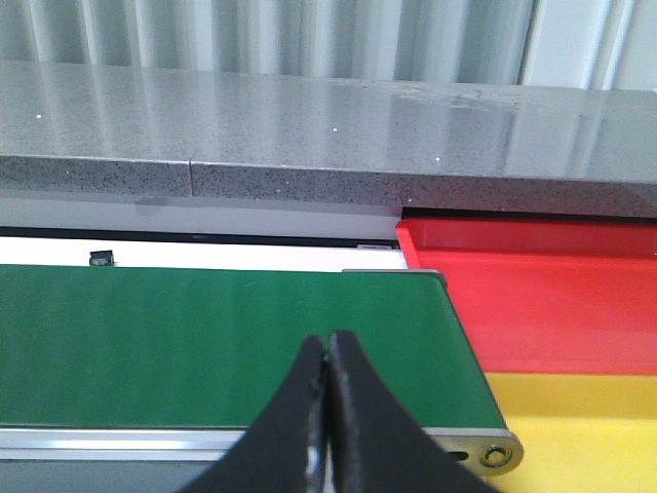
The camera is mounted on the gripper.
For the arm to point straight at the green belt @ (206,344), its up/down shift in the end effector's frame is 95 mm down.
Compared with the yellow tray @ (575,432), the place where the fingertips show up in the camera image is higher.
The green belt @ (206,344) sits 300 mm from the camera.
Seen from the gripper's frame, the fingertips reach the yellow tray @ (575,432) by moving 160 mm to the right, 169 mm down and 171 mm forward.
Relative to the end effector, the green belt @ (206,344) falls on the left.
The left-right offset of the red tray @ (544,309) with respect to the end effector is 196 mm to the right.
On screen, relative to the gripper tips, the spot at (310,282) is higher.
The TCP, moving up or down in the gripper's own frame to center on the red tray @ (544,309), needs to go 158 mm down.
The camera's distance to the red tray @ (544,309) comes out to 468 mm.
